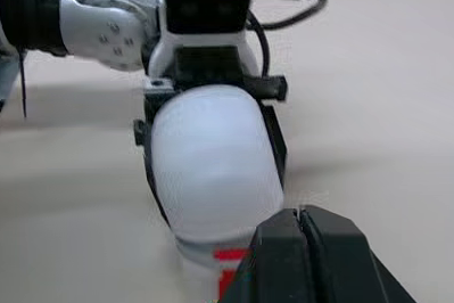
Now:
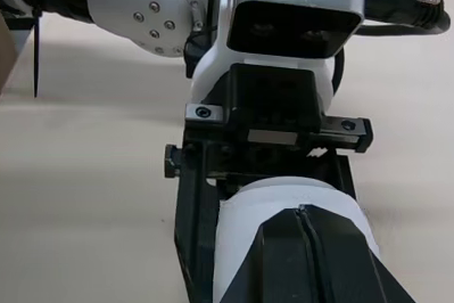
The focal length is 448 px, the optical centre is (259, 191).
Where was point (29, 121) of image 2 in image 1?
[20, 144]
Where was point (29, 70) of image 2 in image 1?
[18, 105]
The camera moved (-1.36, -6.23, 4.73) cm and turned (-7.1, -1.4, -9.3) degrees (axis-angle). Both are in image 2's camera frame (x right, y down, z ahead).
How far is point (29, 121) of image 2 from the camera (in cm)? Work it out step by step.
Same point in image 1: (20, 144)
Lens distortion: small
Without the rotation = (20, 144) rotated by (7.1, 1.4, 9.3) degrees = (43, 50)
Disparity in y = 50 - 121 = -71 px
Pixels from centre = 50 - 191 = -141 px
Depth = (focal length * move down - pixels from centre * move ahead) / disparity = (448 * (-6.23) - (-141) * 4.73) / (-71) = (-2791.04 - (-666.93)) / (-71) = -2124.11 / (-71) = 29.9 cm
